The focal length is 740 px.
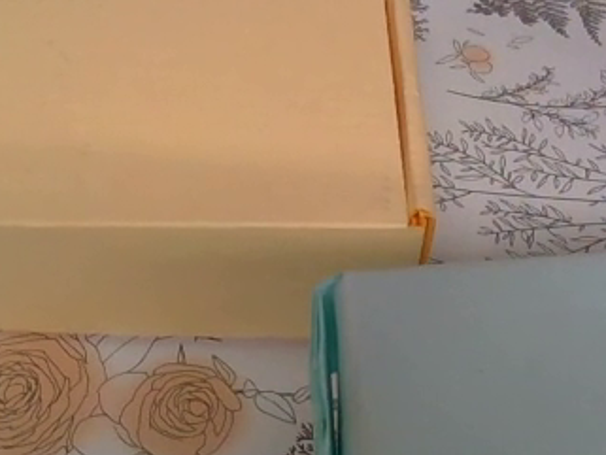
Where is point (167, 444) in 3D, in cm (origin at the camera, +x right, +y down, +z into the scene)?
(-3.2, 5.2, 17.6)

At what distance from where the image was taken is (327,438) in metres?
0.068

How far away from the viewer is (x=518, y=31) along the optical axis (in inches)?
11.21

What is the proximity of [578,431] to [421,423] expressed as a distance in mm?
13

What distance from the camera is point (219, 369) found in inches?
7.44

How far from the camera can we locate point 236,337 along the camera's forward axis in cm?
19.5

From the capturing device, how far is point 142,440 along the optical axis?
0.578 ft

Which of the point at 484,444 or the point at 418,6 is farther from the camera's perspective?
the point at 418,6

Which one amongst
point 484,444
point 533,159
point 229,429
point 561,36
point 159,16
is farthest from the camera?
point 561,36

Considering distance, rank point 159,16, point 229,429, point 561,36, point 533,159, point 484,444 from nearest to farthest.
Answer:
point 484,444
point 229,429
point 159,16
point 533,159
point 561,36

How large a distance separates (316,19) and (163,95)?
0.053 m

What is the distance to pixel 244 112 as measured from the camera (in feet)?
0.616

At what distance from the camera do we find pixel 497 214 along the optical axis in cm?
22.4

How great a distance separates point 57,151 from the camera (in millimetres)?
178

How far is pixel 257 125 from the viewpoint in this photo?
7.27 inches

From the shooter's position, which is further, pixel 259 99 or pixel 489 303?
pixel 259 99

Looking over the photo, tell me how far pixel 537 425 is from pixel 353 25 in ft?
0.554

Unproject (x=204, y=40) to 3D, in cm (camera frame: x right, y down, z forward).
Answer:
(-2.7, -5.2, 20.7)

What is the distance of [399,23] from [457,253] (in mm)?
69

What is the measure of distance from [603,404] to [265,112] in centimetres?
13.7

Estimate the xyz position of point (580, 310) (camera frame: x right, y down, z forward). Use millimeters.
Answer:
(28, 8, 72)

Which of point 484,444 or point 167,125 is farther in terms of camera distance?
point 167,125

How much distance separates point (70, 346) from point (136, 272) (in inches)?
1.33
